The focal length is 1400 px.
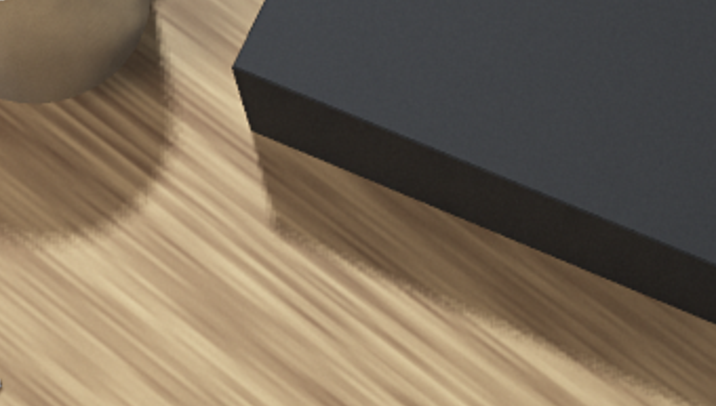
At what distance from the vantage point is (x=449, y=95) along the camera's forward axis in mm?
465

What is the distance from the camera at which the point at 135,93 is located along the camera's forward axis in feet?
1.791

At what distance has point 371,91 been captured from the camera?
1.529 feet

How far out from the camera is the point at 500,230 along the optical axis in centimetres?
52.3

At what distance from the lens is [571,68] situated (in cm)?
46.7
